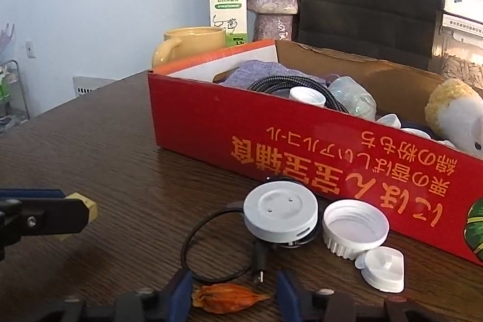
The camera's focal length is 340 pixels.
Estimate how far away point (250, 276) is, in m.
0.176
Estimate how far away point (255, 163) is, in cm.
24.0
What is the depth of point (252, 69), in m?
0.315
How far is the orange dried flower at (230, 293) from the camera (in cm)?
16.5
